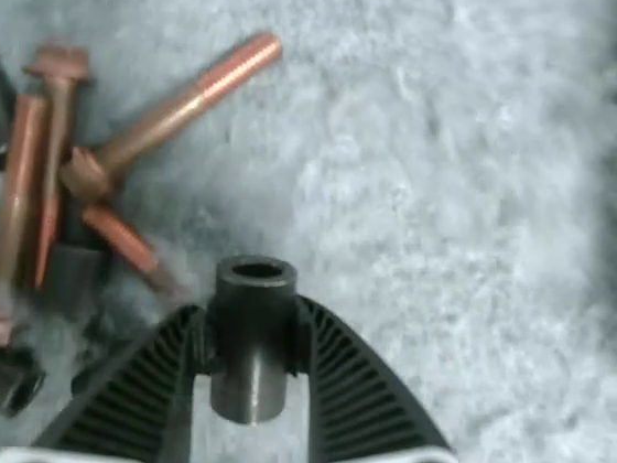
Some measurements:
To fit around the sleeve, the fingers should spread 2.0 centimetres.
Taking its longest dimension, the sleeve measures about 4.0 centimetres.
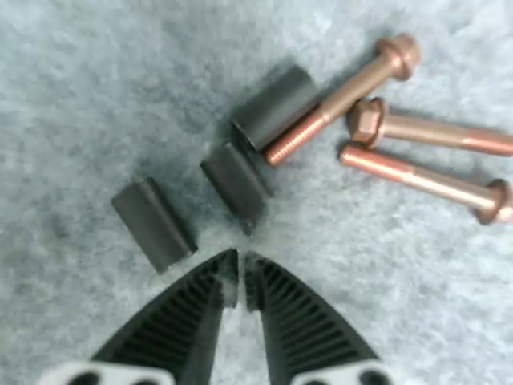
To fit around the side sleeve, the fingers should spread 1.9 centimetres.
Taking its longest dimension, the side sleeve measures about 3.4 centimetres.
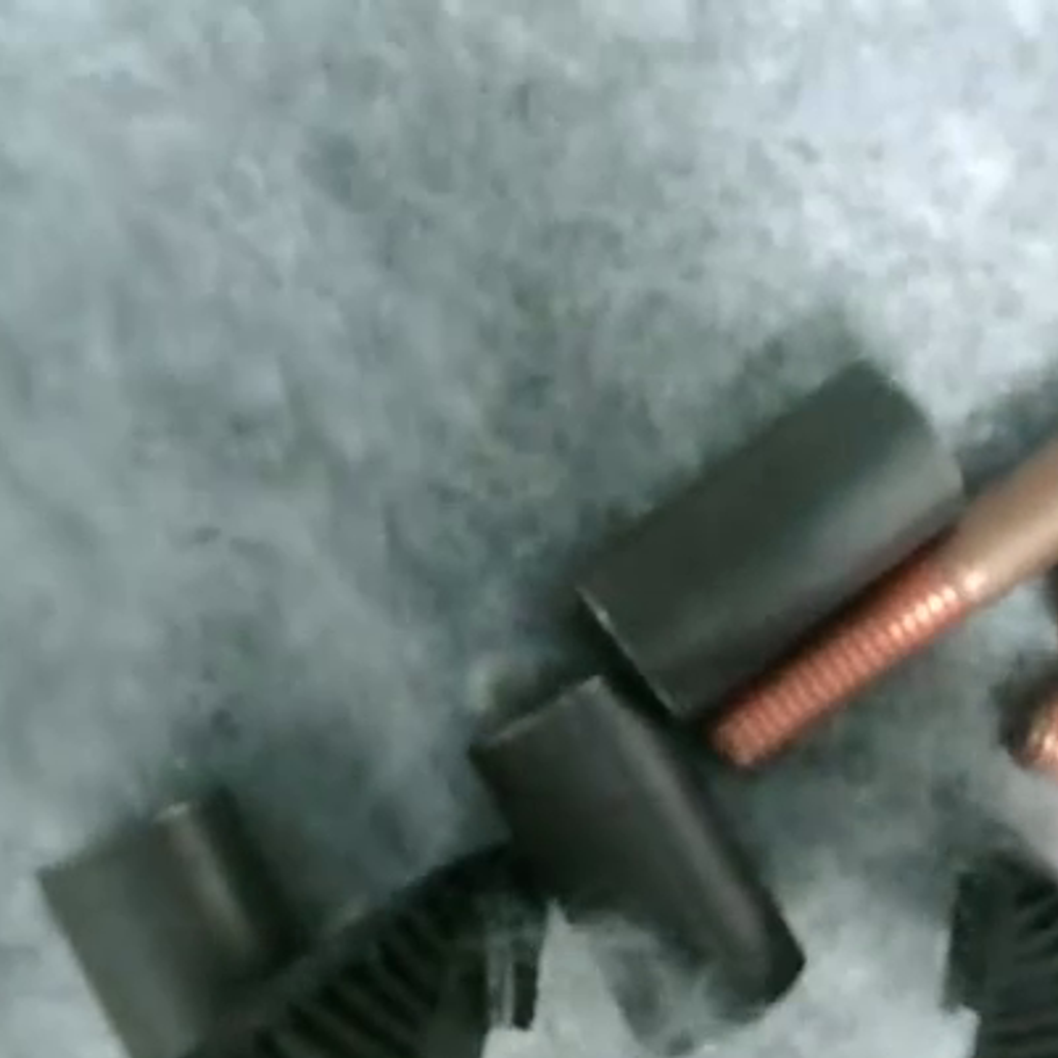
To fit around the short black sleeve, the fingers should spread 1.7 centimetres.
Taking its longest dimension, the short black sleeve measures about 3.7 centimetres.
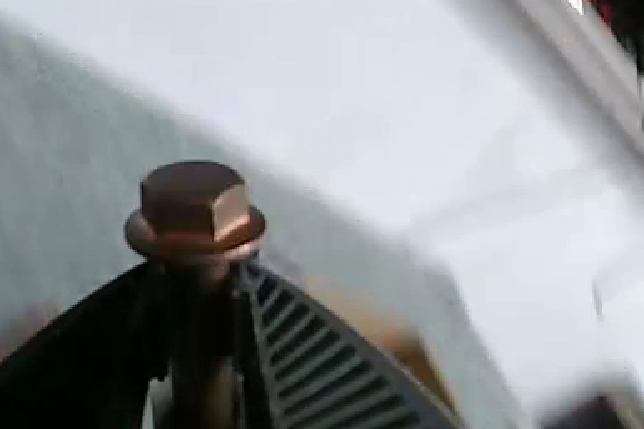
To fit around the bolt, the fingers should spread 2.1 centimetres.
